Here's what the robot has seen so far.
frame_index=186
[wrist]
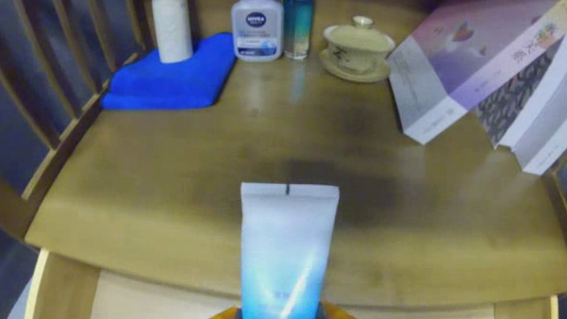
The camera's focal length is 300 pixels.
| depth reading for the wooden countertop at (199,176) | 25.2 centimetres |
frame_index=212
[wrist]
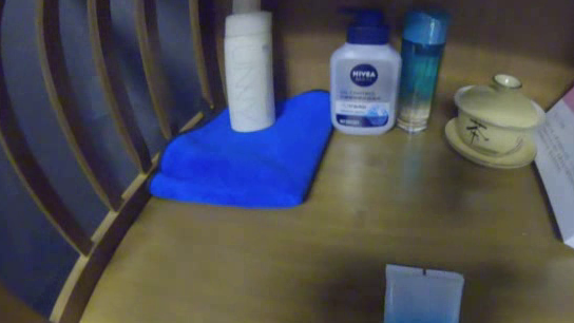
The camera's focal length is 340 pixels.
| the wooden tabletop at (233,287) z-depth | 20.4 centimetres |
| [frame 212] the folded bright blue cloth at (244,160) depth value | 27.3 centimetres |
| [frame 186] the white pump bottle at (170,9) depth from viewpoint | 30.9 centimetres |
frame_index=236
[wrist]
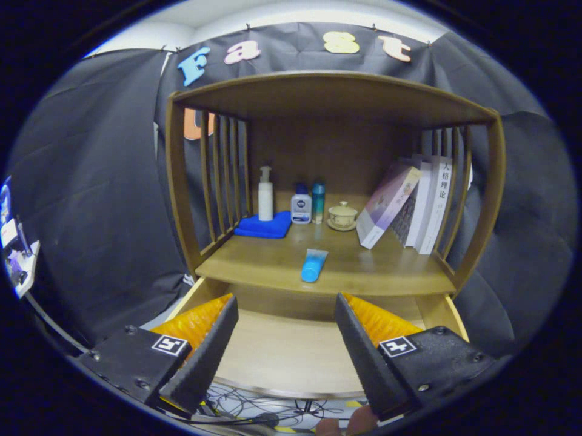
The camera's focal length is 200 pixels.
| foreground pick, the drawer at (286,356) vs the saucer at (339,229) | the drawer |
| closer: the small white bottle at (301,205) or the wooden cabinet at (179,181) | the wooden cabinet |
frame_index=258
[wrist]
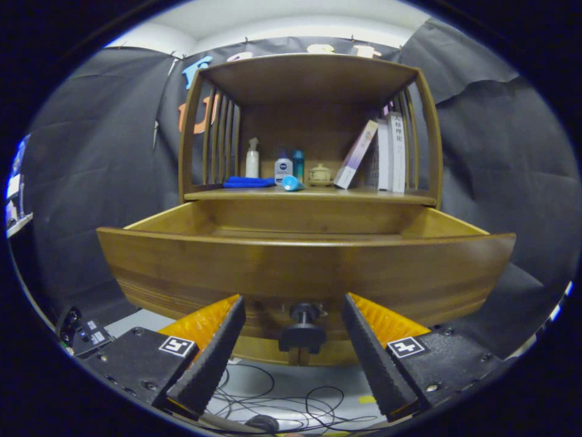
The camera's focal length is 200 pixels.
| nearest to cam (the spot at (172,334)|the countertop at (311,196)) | the spot at (172,334) |
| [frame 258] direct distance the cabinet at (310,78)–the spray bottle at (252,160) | 37.2 centimetres |
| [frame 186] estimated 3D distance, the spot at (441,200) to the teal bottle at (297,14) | 29.0 centimetres |
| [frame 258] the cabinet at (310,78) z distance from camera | 41.2 centimetres |
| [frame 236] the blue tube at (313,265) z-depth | 33.7 centimetres |
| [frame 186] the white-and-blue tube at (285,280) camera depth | 10.6 centimetres |
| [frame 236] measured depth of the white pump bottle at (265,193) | 57.7 centimetres |
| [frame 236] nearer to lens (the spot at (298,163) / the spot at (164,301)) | the spot at (298,163) |
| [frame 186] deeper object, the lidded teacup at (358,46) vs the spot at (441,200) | the lidded teacup at (358,46) |
